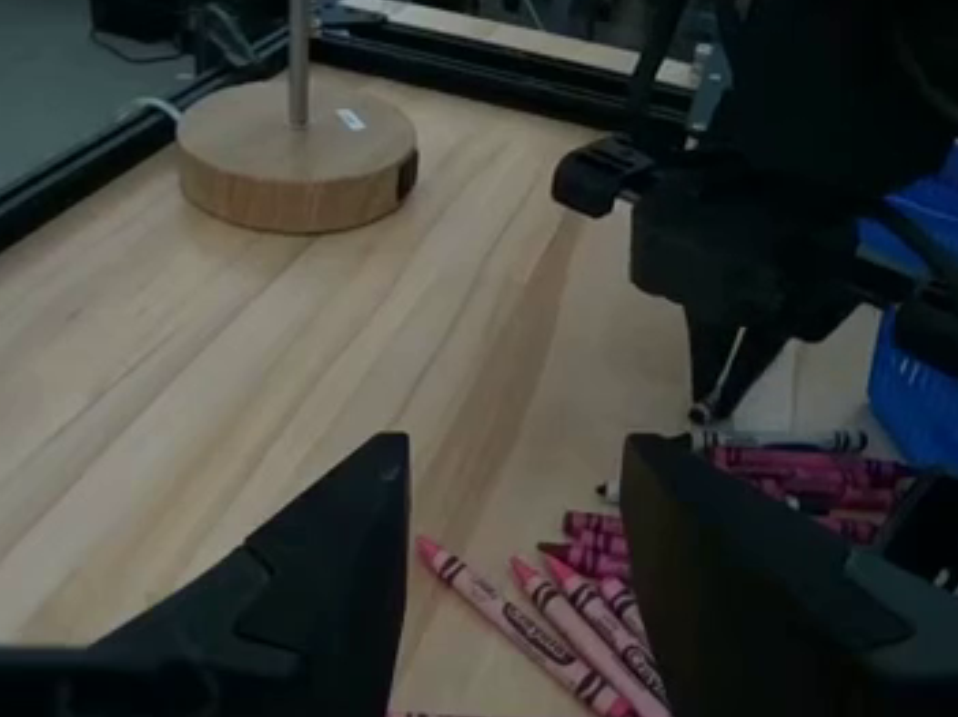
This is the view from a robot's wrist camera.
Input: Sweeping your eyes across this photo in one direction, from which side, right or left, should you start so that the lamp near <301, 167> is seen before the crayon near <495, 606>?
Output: Left
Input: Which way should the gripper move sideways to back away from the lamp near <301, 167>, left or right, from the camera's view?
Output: Right
